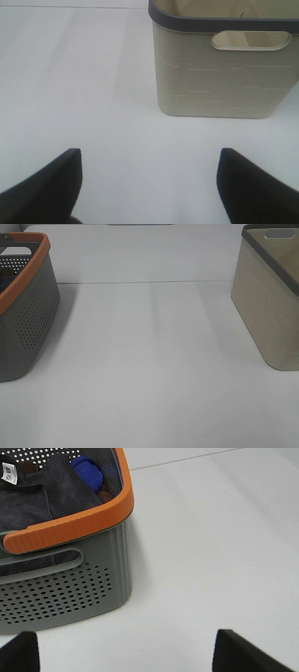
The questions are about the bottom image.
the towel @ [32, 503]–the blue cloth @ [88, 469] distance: 13 centimeters.
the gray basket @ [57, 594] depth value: 37 centimeters.
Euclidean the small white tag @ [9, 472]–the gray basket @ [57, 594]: 25 centimeters.
